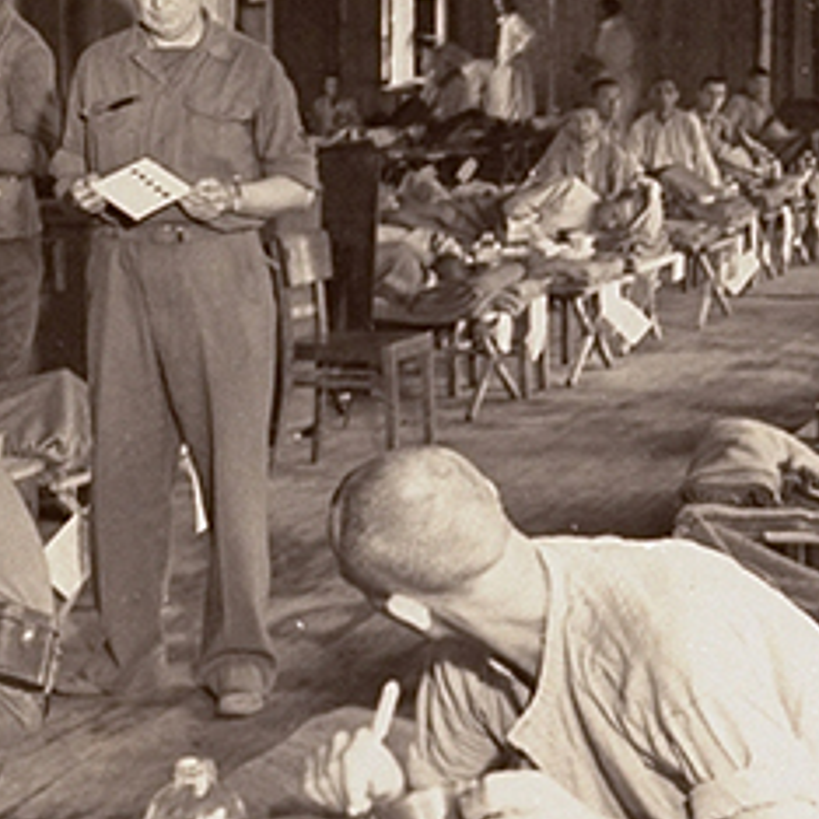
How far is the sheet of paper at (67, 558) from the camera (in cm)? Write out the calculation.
Endpoints: (70, 517), (75, 601)
Physical span ≈ 18.4 cm
Span in pixels = √((75 - 70)² + (601 - 517)²) = 84 px
Focal length ≈ 2590 px
Distance from the camera = focal length × physical span / span in pixels = 2590 × 18.4 / 84 = 567.3 cm
